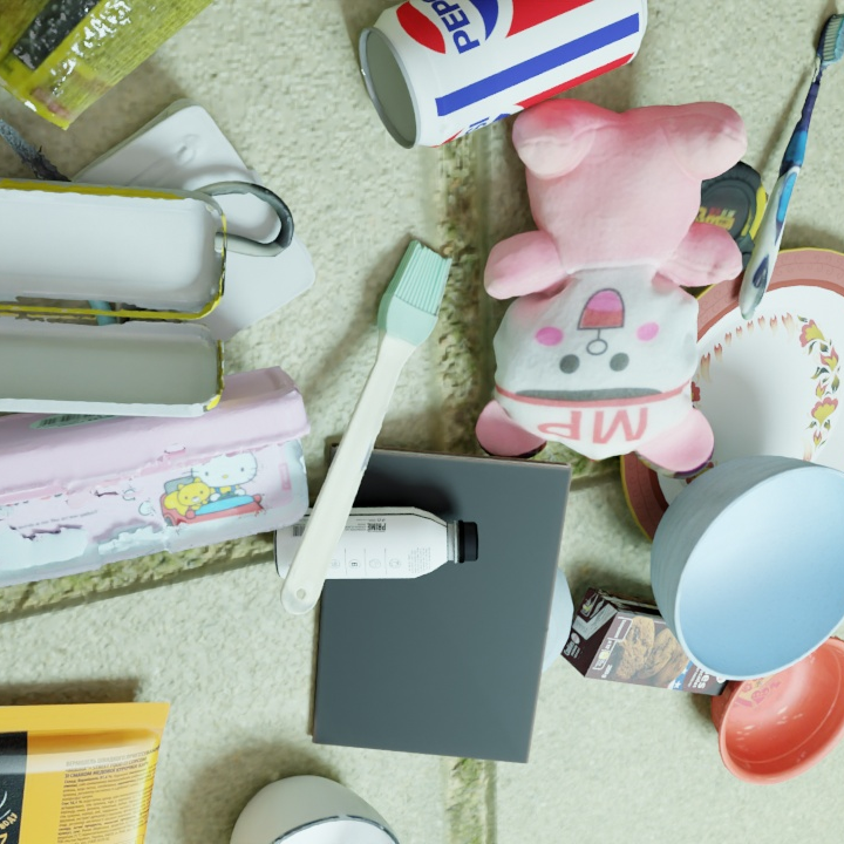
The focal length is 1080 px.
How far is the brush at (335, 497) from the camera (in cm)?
59.7
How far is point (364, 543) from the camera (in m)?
0.600
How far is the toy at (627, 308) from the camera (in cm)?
60.8
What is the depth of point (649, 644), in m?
0.737
